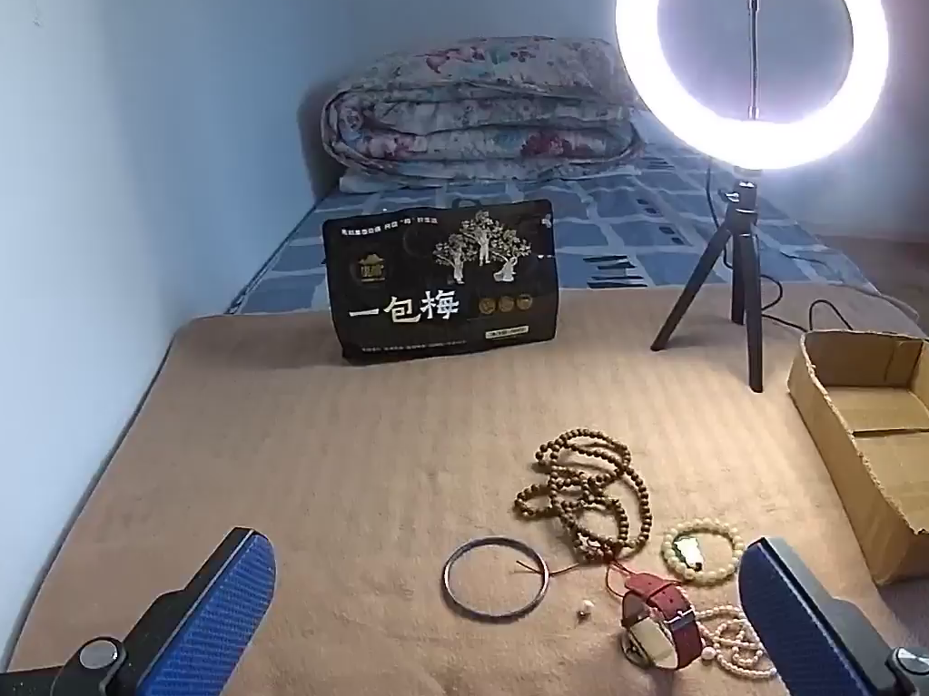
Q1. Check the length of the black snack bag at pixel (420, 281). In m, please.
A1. 0.236 m.

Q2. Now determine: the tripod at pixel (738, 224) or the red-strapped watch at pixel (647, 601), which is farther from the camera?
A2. The tripod.

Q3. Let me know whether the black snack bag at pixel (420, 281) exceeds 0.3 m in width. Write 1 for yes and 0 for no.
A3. 0

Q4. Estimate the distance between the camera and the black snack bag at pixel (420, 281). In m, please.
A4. 0.561 m.

